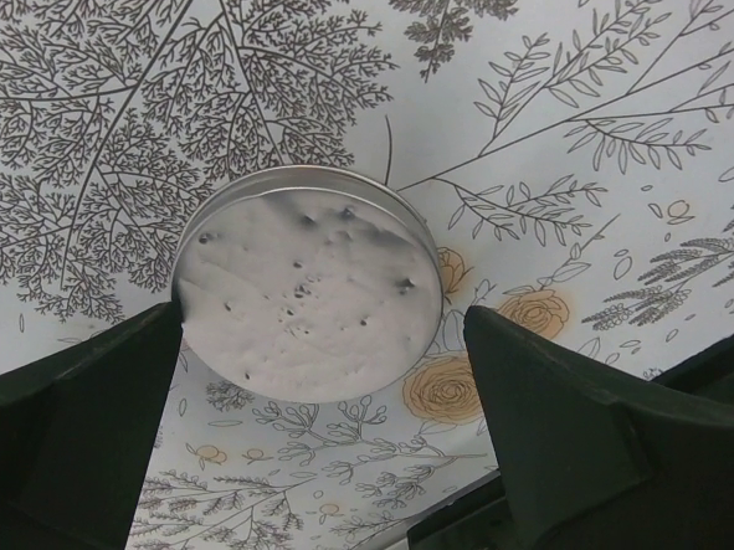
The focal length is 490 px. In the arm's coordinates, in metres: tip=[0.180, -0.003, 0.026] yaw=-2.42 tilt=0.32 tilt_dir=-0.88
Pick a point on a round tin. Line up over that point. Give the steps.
Round tin: pixel (307, 283)
Spot straight below the gripper: (322, 315)
Offset right in the image ≈ -0.004 m
Offset up in the image ≈ 0.013 m
Image right, in the arm's axes = (cos(yaw), sin(yaw)) = (cos(-2.42), sin(-2.42)) = (-0.751, -0.661)
Image up, in the arm's axes = (-sin(yaw), cos(yaw)) = (0.661, -0.751)
Move = offset right · image right + offset up · image up = -0.004 · (-0.751, -0.661) + 0.013 · (0.661, -0.751) = (0.012, -0.007) m
Goal = tip + move = (0.180, -0.003) + (0.012, -0.007) = (0.192, -0.010) m
Length of the move = √(0.012² + (-0.007)²) = 0.014 m
Lined up before moving (within 0.02 m)? 0.014 < 0.02, so yes
